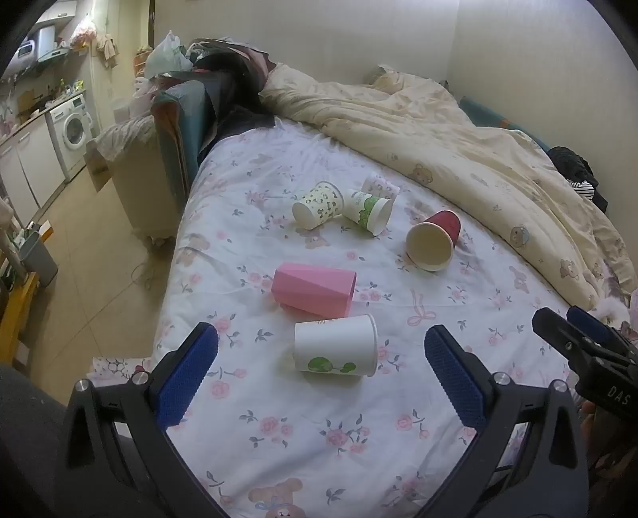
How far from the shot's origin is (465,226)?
1.566 ft

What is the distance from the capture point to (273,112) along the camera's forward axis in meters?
0.913

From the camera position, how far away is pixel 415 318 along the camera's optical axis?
0.327 m

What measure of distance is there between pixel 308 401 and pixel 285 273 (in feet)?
0.499

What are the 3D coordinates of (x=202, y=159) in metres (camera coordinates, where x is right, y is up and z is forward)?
(-0.296, 0.241, 0.532)

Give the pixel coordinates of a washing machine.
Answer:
[74,128]

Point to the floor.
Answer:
(92, 247)

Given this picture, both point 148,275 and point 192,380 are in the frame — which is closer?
point 192,380

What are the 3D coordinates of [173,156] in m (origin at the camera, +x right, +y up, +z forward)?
(-0.328, 0.221, 0.445)

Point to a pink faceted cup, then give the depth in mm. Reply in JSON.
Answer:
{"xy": [313, 290], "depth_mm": 282}

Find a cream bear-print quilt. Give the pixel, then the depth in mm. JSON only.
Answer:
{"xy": [459, 132], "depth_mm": 803}

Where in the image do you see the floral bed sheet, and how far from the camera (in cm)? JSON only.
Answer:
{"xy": [319, 438], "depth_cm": 20.0}

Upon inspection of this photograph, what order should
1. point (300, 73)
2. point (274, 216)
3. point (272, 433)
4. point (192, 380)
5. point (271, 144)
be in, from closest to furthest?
point (192, 380)
point (272, 433)
point (274, 216)
point (271, 144)
point (300, 73)

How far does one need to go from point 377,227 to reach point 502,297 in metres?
0.277

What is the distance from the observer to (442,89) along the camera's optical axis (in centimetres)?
105.6

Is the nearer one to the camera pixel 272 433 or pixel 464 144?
pixel 272 433

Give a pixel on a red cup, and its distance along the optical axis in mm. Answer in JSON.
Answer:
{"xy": [434, 240], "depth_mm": 369}

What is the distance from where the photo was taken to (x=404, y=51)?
1.182m

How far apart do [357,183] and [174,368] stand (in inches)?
21.49

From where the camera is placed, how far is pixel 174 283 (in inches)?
11.88

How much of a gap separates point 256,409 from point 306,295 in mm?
143

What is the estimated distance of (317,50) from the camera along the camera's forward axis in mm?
1155

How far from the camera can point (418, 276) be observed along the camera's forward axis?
0.385 metres
